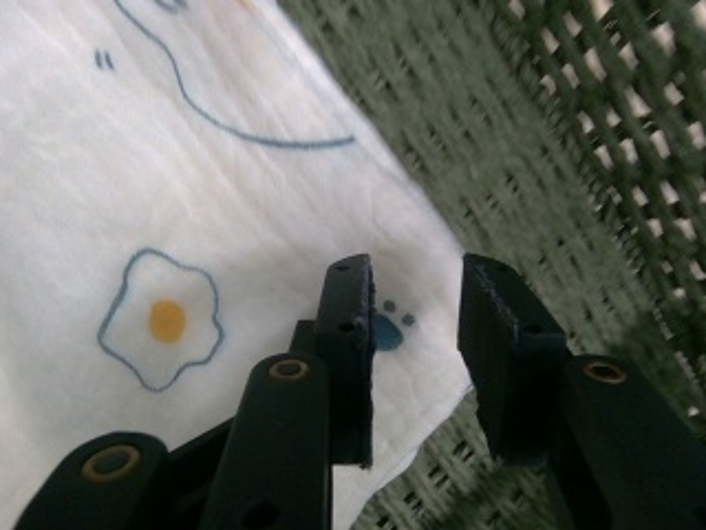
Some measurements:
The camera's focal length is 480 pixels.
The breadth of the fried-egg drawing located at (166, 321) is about 0.025 m.
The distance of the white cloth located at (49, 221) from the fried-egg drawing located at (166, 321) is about 0.032 m.
